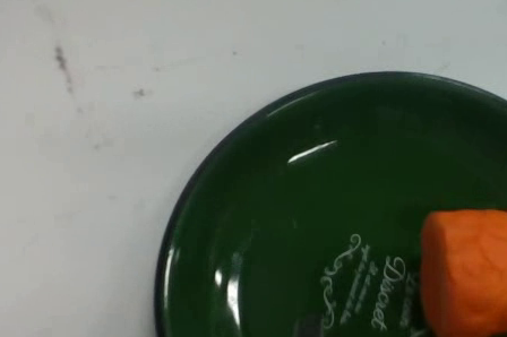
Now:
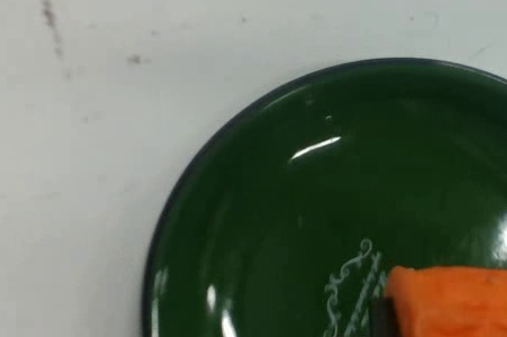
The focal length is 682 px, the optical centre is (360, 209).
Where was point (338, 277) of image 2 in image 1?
[332, 269]
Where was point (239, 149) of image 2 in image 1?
[237, 160]
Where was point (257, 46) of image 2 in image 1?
[249, 74]
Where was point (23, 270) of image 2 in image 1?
[45, 283]
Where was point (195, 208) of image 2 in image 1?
[199, 213]
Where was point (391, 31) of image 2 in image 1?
[368, 53]
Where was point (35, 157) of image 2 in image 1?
[53, 183]
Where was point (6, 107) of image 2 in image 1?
[25, 142]
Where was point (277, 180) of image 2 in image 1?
[273, 187]
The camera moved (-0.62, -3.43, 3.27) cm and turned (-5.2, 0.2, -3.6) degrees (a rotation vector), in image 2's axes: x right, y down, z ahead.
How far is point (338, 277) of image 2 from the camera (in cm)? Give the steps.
Match in image 1: (332, 269)
Lens distortion: small
With the camera's turn undone = (332, 269) rotated by (5.2, -0.2, 3.6) degrees = (328, 205)
Parallax in y = 205 − 277 = -72 px
Pixels from centre = 205 − 209 = -4 px
Depth = (focal length × move down − pixels from centre × move ahead) / parallax = (682 × (-3.43) − (-4) × 3.27) / (-72) = (-2339.26 − (-13.08)) / (-72) = -2326.18 / (-72) = 32.3 cm
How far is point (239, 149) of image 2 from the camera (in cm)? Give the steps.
Match in image 1: (237, 160)
Lens distortion: small
With the camera's turn undone = (237, 160) rotated by (5.2, -0.2, 3.6) degrees = (238, 89)
Parallax in y = 89 − 149 = -60 px
Pixels from centre = 89 − 209 = -120 px
Depth = (focal length × move down − pixels from centre × move ahead) / parallax = (682 × (-3.43) − (-120) × 3.27) / (-60) = (-2339.26 − (-392.4)) / (-60) = -1946.86 / (-60) = 32.4 cm
